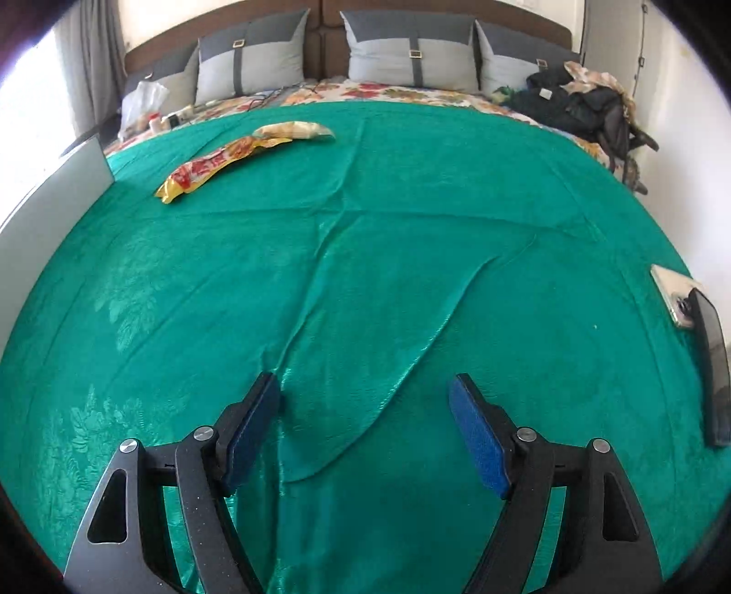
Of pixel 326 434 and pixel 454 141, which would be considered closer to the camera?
pixel 326 434

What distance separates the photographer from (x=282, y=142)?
10.87 inches

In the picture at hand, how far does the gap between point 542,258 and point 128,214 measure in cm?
41.1

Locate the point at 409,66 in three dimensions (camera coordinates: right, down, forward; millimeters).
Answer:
(192, -947, 828)

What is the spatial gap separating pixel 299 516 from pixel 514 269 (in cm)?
18.0

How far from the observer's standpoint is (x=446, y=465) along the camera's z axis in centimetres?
9.9

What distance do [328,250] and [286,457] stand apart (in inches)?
4.76

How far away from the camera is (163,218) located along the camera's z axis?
0.213 meters

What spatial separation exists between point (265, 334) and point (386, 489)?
0.308 ft

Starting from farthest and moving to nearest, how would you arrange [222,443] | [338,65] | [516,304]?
1. [338,65]
2. [516,304]
3. [222,443]

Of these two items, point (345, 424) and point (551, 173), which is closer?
point (345, 424)

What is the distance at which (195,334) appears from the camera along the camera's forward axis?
0.138 m

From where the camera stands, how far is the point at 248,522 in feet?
0.272

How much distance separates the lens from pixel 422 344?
0.134 m

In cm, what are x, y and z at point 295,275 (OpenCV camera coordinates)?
(-3.9, -1.6, 16.2)

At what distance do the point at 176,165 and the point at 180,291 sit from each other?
27.2 centimetres

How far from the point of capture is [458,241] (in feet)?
0.585

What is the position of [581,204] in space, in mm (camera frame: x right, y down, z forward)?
(239, -107, 223)

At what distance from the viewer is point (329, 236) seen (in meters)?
0.182

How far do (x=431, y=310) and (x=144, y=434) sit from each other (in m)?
0.167

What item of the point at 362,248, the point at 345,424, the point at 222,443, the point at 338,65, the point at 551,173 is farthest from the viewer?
the point at 338,65

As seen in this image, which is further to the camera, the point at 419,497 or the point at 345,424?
the point at 345,424

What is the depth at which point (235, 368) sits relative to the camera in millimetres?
127
